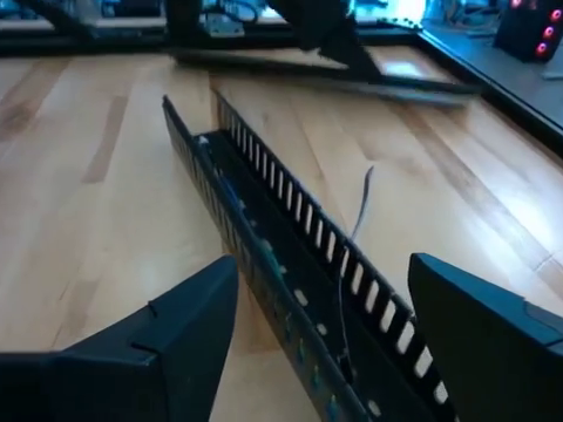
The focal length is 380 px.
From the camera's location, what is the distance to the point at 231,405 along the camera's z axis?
0.188 m

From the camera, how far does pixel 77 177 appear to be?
0.330m

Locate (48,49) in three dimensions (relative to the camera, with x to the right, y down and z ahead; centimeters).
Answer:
(-32.3, -22.4, 54.4)

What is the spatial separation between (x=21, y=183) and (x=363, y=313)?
29.3cm

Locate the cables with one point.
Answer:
[343,303]

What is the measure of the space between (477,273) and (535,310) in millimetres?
199

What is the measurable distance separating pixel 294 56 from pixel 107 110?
27.4cm

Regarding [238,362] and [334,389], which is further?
[238,362]

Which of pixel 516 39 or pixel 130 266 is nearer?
pixel 130 266

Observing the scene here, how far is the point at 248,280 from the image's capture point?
0.238 m

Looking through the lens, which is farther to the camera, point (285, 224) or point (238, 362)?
point (285, 224)

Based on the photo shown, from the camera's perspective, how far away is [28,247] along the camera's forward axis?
0.268 metres

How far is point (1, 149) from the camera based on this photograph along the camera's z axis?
0.365m

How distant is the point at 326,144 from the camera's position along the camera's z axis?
0.373m

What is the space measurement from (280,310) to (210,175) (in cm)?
11.7

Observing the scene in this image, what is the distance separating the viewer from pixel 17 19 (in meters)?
0.635

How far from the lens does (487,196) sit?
31.3 centimetres

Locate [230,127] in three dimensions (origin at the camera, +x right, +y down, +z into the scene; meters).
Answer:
(-0.047, -0.077, 0.355)
